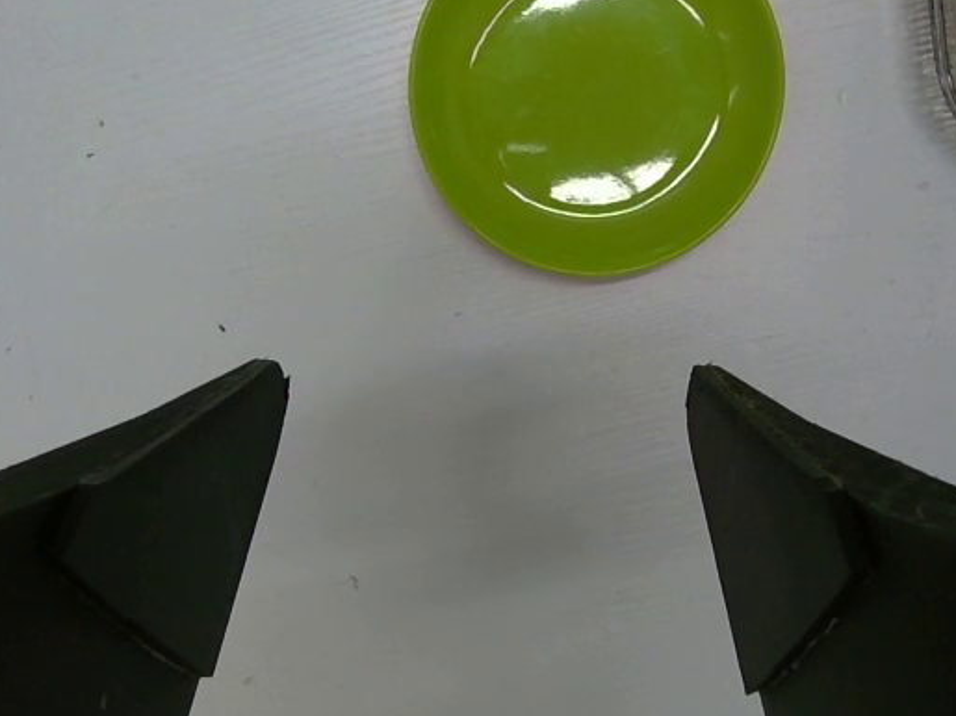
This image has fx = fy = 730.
<question>how much to nudge the hand left or right for the yellow-green plate at pixel (596, 80)
(Unit: inches) Format: JSON Positive means right.</question>
<answer>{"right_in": 1.6}</answer>
<question>Tool tip moves 4 in along its heading. Still short of the yellow-green plate at pixel (596, 80) afterwards? Format: JSON</question>
<answer>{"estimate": true}</answer>
